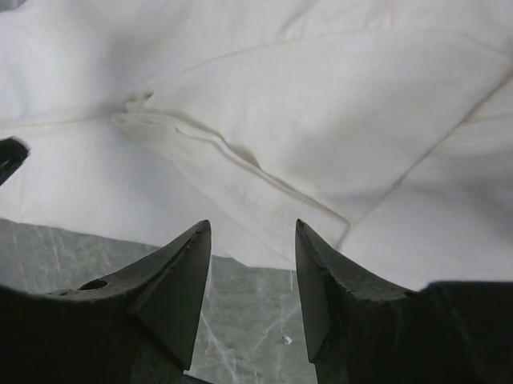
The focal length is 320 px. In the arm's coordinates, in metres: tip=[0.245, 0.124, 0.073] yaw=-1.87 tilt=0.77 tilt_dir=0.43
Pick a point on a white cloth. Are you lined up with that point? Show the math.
White cloth: at (355, 118)
Going straight down, the gripper lands at: (310, 192)
Error right in the image ≈ 0.024 m
Error up in the image ≈ 0.047 m
Image right, in the arm's axes = (cos(yaw), sin(yaw)) = (cos(-1.87), sin(-1.87)) = (-0.295, -0.956)
Image up, in the arm's axes = (-sin(yaw), cos(yaw)) = (0.956, -0.295)
Move = error right · image right + error up · image up = 0.024 · (-0.295, -0.956) + 0.047 · (0.956, -0.295) = (0.038, -0.037) m
New position = tip + move = (0.245, 0.124) + (0.038, -0.037) = (0.283, 0.087) m
Distance to move = √(0.038² + (-0.037)²) = 0.053 m
Lined up (within 0.02 m)? 0.053 ≥ 0.02, so no
